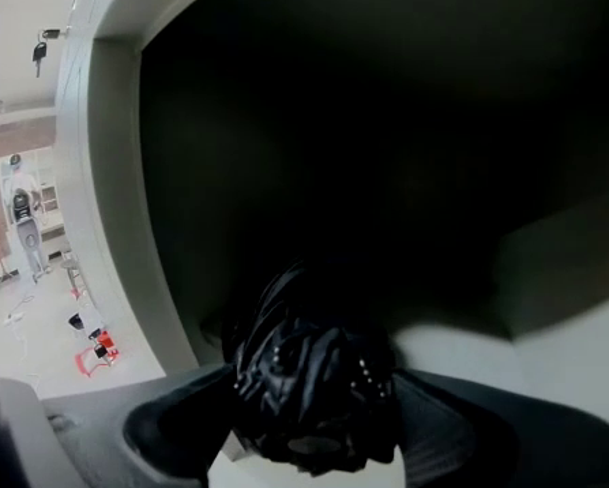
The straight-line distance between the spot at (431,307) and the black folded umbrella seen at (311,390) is twenty-one centimetres.
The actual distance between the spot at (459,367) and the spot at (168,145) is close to thirty centimetres.
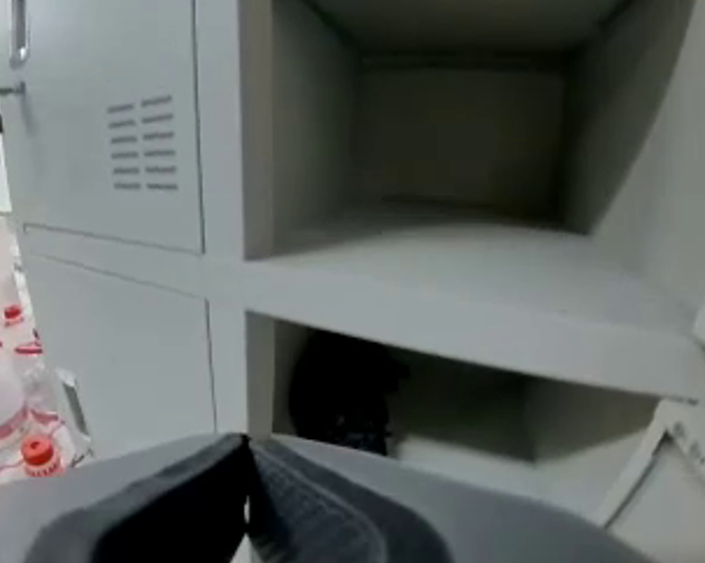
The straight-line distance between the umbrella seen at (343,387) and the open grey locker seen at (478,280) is twenty-one centimetres.
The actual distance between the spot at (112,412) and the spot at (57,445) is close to forty-three centimetres.
